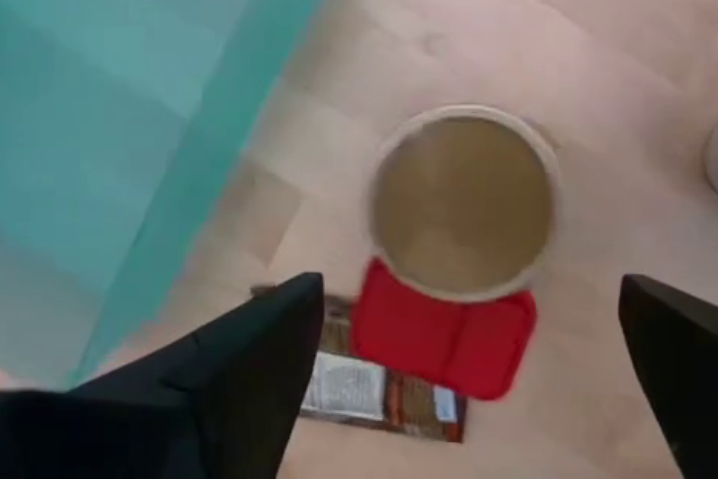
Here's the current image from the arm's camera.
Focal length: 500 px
**Using the camera on the wrist, should the hand be nudged up or down to point right at the red box seen at (446, 338)?**
To point right at the red box seen at (446, 338), the image-frame shift for the gripper is down.

**lateral offset of the red box seen at (446, 338) from the gripper fingers (meters)?**
To line the gripper up with the red box seen at (446, 338), it needs to move 0.003 m to the left.

**gap between jaw tips and the tan jar seen at (463, 204) (meters)?**
The distance from the fingertips to the tan jar seen at (463, 204) is 0.038 m.

**Moving forward 0.075 m along where it's aimed, does the hand stay short of the red box seen at (446, 338)?**
No.

